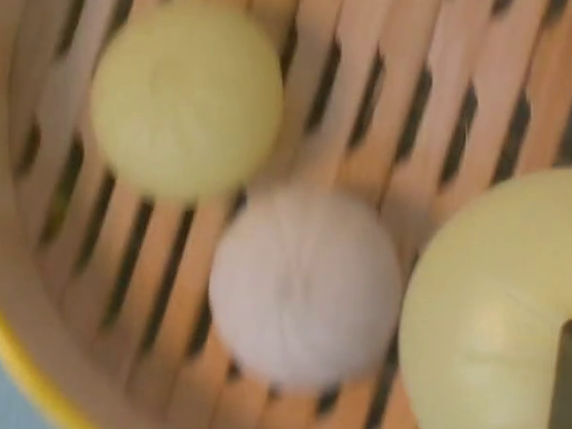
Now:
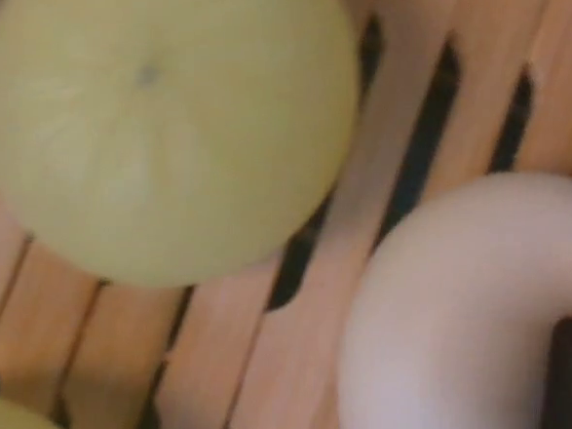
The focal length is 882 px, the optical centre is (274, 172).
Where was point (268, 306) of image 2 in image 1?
out of view
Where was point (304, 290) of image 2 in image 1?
out of view
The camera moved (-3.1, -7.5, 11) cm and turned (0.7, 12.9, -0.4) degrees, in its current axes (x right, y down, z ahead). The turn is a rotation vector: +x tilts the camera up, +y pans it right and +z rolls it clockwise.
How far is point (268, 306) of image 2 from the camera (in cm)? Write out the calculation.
In image 1: out of view, so can't triangulate
Estimated depth ≈ 13.9 cm
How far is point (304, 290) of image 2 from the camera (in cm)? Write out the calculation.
In image 1: out of view, so can't triangulate
Estimated depth ≈ 13.8 cm
